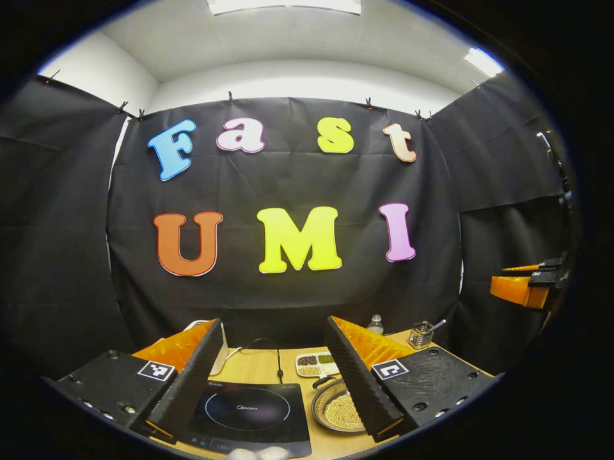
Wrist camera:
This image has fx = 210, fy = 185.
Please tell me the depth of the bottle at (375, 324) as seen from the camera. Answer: Roughly 55.4 centimetres.
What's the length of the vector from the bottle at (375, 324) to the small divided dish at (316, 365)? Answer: 24.4 centimetres or so.
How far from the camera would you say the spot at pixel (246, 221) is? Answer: Its depth is about 75.7 centimetres.
